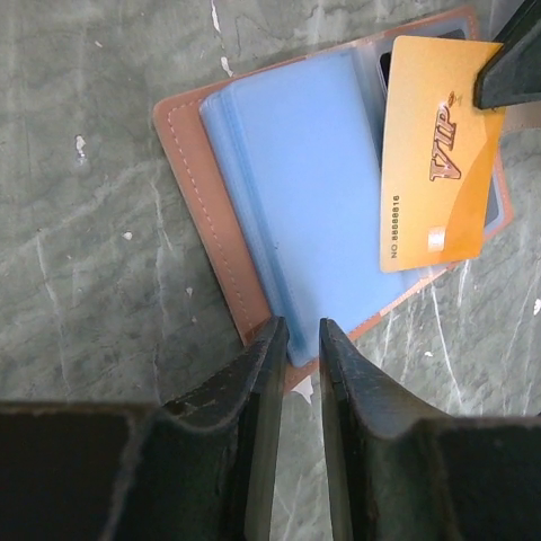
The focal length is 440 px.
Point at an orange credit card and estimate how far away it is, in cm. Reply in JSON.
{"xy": [440, 141], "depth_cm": 16.8}
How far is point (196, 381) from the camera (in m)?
0.142
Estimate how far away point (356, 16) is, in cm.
16.4
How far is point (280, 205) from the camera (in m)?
0.141
